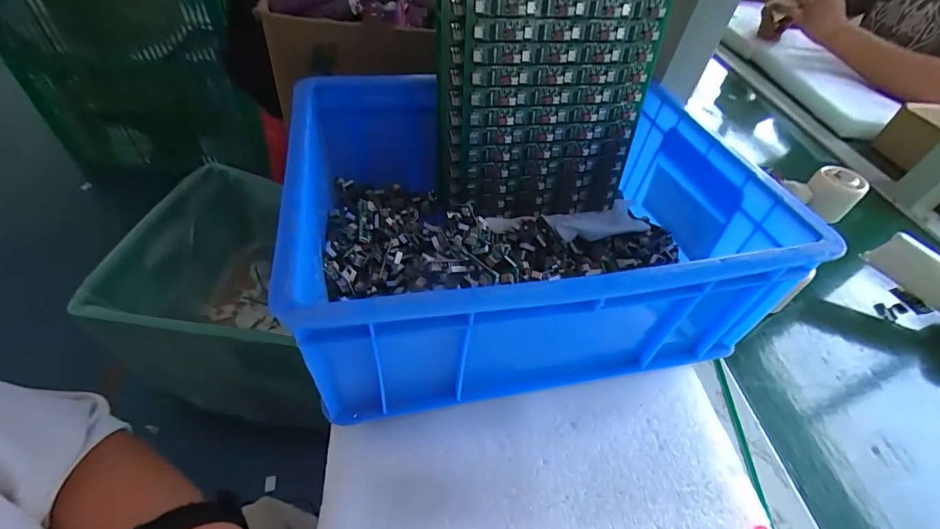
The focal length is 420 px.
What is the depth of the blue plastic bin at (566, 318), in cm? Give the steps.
Endpoints: (273, 250), (844, 250)
Physical span ≈ 47.0 cm
Span in the image = 844 - 273 = 571 px
Distance from the camera = focal length · physical span / span in the image = 420 · 47.0 / 571 = 34.6 cm
